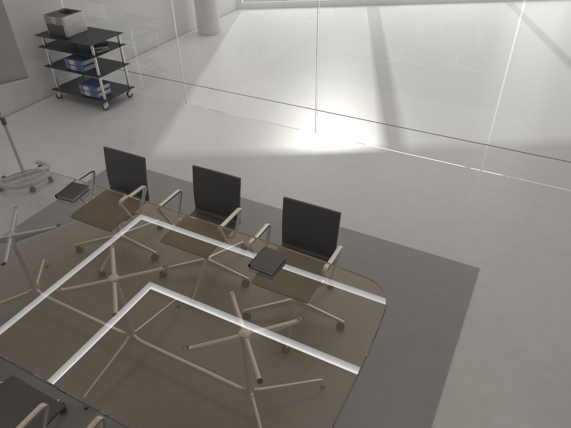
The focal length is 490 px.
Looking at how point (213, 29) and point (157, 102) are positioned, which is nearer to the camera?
point (213, 29)

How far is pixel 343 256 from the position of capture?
4086mm

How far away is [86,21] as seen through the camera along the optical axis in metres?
6.56

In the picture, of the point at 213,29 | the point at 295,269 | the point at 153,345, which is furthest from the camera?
the point at 213,29

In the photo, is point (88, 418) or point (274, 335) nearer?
point (274, 335)

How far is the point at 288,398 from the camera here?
2249mm

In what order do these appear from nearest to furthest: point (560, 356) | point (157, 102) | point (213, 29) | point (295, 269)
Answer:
point (295, 269), point (560, 356), point (213, 29), point (157, 102)

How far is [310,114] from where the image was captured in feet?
18.7

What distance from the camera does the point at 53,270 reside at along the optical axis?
296cm

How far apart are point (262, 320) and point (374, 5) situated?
343 centimetres

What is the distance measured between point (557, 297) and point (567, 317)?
20 cm

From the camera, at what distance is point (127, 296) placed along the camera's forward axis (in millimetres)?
2775

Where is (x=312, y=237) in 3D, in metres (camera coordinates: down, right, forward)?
(0.16, 0.19, 3.41)

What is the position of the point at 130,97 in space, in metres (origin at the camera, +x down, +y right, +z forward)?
(-1.60, -2.11, 6.75)

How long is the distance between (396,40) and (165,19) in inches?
112

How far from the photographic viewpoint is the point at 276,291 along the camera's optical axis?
9.14 ft

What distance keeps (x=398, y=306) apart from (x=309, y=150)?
240cm

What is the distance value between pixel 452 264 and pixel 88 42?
489 cm

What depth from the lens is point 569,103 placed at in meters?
4.38

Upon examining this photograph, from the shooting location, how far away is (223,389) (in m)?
2.29

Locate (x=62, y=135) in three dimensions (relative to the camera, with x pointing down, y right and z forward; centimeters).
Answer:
(-94, -266, 590)

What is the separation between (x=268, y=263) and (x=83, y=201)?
1.52 meters

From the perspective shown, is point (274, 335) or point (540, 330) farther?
point (540, 330)
